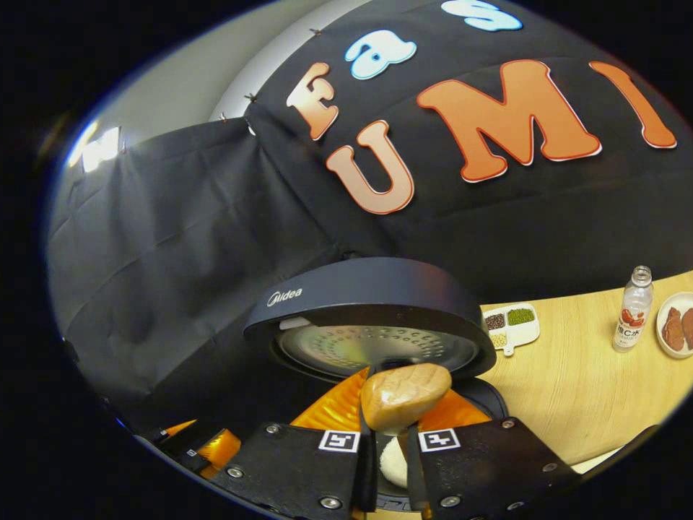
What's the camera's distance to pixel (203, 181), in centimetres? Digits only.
79.1

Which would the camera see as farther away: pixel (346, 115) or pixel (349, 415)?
pixel (346, 115)

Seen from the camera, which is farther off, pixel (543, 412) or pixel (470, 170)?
pixel (470, 170)

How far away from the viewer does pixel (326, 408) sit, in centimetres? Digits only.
8.9

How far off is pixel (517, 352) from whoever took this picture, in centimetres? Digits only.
36.6

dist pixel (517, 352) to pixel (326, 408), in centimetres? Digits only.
49.2

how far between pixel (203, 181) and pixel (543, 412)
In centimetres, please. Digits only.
128.6

